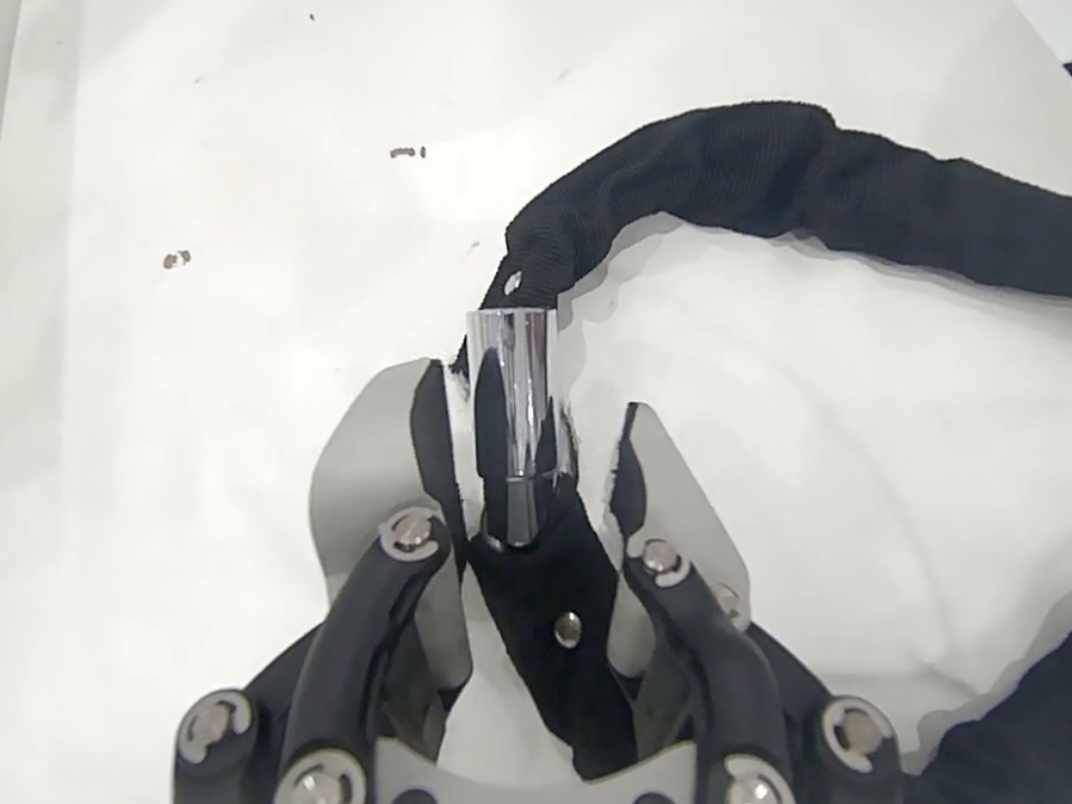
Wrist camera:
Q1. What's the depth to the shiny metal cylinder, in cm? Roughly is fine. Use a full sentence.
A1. In this image, the depth of the shiny metal cylinder is roughly 12 centimeters.

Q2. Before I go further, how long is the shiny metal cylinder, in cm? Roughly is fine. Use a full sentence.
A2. From one end to the other, the shiny metal cylinder is roughly 5 centimeters.

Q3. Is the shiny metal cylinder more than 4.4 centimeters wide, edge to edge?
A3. No

